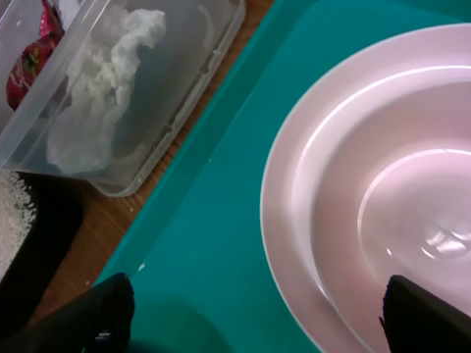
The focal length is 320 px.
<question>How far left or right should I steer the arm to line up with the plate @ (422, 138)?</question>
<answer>9.3 cm right.</answer>
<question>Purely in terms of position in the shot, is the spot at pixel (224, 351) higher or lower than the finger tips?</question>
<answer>Lower.</answer>
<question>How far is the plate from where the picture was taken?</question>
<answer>Roughly 17.9 cm.</answer>
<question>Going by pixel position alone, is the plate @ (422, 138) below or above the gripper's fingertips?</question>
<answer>Above.</answer>
